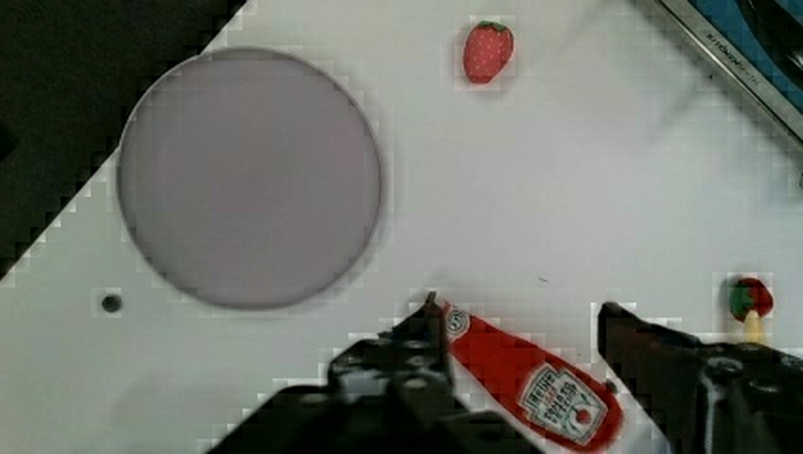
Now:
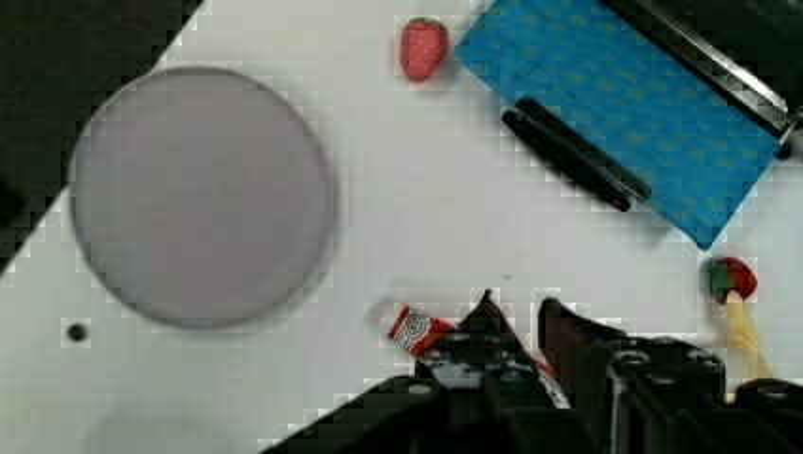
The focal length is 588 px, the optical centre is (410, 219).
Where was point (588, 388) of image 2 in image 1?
on the gripper
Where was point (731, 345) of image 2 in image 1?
hidden
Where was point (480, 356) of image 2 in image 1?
on the gripper
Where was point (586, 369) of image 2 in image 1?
on the gripper
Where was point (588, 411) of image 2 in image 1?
on the gripper
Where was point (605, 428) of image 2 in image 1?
on the gripper
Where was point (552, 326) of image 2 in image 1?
on the gripper
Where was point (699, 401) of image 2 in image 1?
on the gripper
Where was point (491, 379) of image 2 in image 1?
on the gripper
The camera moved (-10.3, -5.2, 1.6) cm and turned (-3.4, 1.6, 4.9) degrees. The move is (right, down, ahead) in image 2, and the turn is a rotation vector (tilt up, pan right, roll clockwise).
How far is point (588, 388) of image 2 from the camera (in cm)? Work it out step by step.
Same point in image 1: it moves with the camera, so can't triangulate
Depth by eye ≈ 13.1 cm
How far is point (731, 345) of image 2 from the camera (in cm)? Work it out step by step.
Same point in image 1: hidden, so can't triangulate
Depth by eye ≈ 57.5 cm
